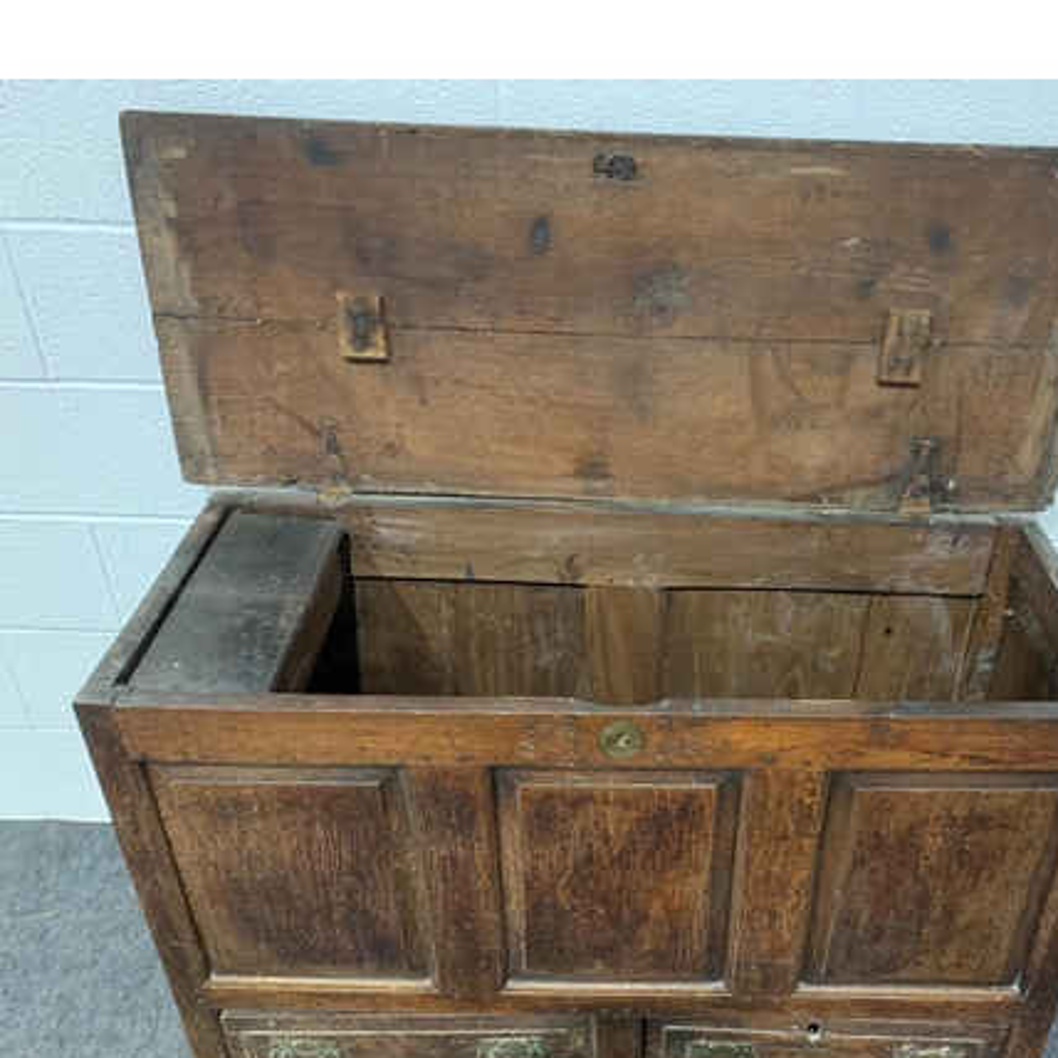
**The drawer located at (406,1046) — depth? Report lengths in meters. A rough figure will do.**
The z-distance from the camera to the drawer located at (406,1046) is 2.1 meters.

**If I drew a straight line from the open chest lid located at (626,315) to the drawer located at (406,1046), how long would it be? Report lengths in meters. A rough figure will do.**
The 3D distance between the open chest lid located at (626,315) and the drawer located at (406,1046) comes to 1.0 meters.

